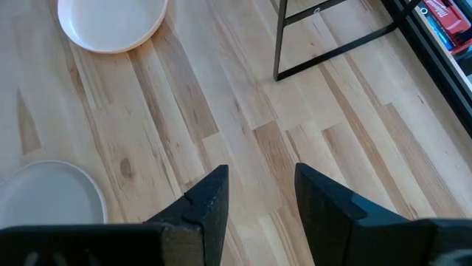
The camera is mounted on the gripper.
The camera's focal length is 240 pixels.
The move that takes the tool tip to the off-white plate located at (108, 26), in its own frame, is 23.7 cm left, 8.4 cm up and 34.7 cm forward.
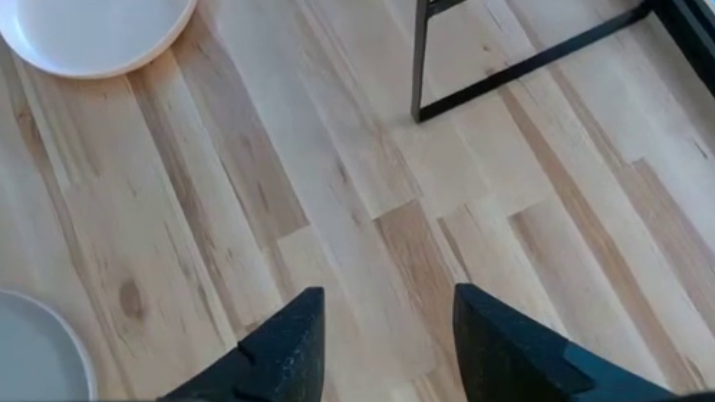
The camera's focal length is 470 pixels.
The move that takes the tool tip to the off-white plate located at (88, 19), in its own frame, is 24.2 cm left, 8.3 cm up and 35.1 cm forward.
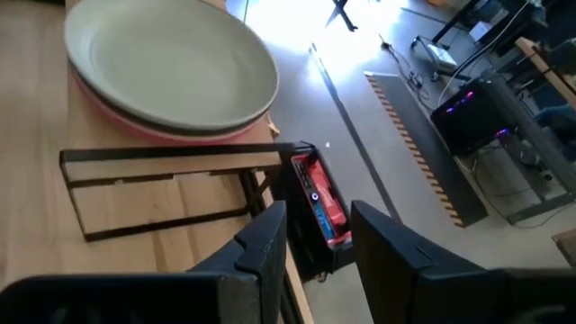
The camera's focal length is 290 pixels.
The move that takes the tool tip to the off-white plate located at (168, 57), in its own frame, is 14.1 cm left, 5.2 cm up and 22.5 cm forward.
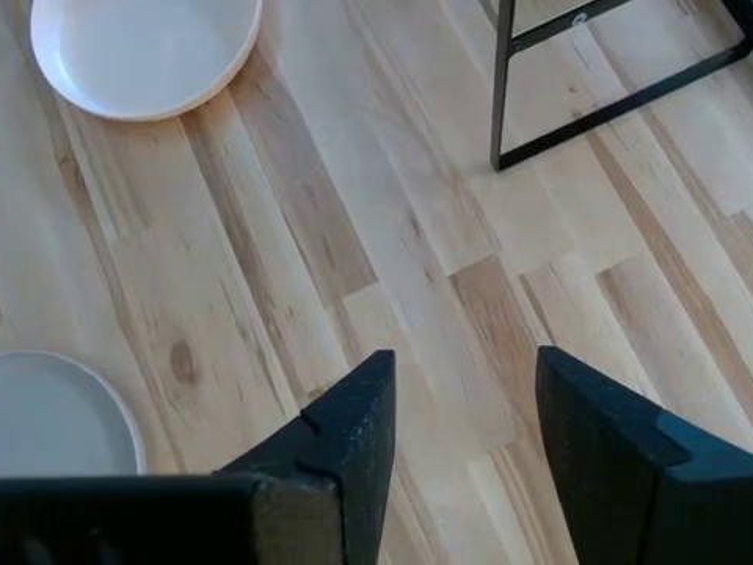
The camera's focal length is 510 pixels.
The move that takes the tool tip to the off-white plate located at (140, 57), in its own frame, is 23.9 cm left, 8.3 cm up and 35.0 cm forward.
